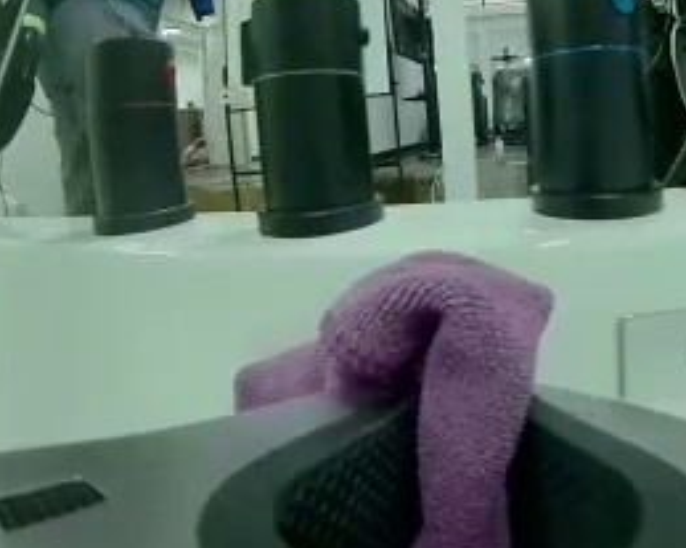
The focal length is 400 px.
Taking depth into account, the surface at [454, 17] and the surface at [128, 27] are two hundred two centimetres apart.
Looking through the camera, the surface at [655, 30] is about one hundred centimetres away.
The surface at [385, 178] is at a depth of two hundred fifty-two centimetres.
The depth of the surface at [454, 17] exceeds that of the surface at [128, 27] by one hundred nineteen centimetres.
